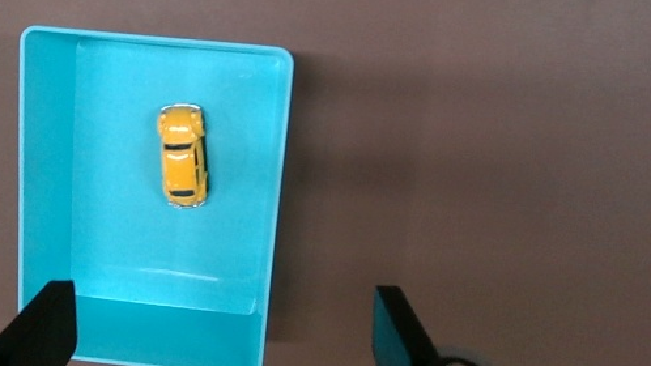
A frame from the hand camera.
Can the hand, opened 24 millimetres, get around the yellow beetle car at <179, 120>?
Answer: Nope.
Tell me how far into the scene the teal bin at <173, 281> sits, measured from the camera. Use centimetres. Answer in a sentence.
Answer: The camera sees the teal bin at <173, 281> at a depth of 58.5 centimetres.
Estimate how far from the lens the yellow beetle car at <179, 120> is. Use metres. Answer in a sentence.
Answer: The yellow beetle car at <179, 120> lies at roughly 0.527 metres from the camera.
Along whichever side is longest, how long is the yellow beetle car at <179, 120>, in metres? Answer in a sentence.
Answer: The longest visible dimension of the yellow beetle car at <179, 120> is 0.107 metres.
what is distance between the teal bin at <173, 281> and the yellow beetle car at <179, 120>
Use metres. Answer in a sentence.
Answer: distance from the teal bin at <173, 281> to the yellow beetle car at <179, 120> is roughly 0.195 metres
